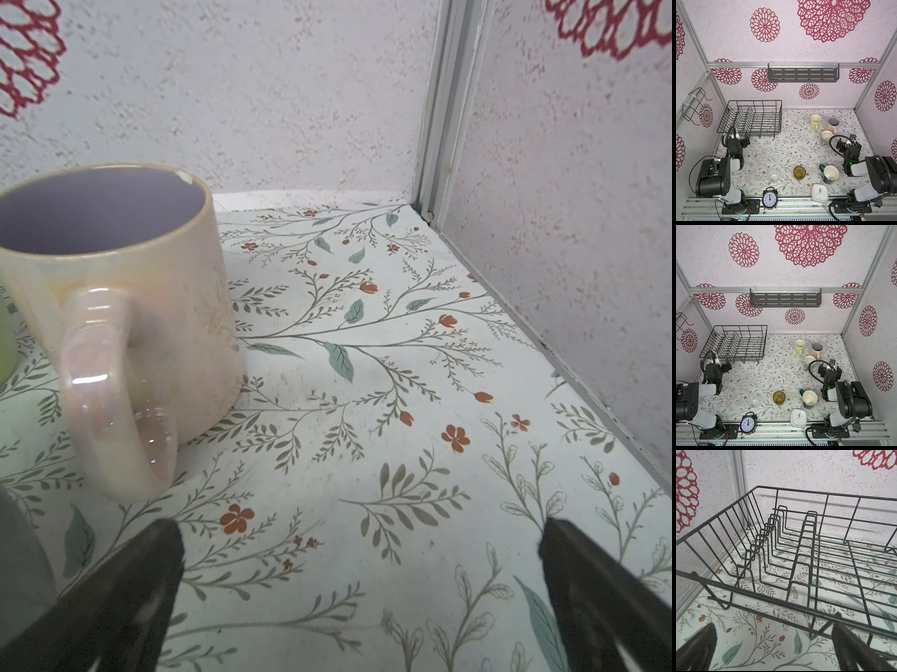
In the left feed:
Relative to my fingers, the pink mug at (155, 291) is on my left.
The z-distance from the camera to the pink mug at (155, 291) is 147 mm.
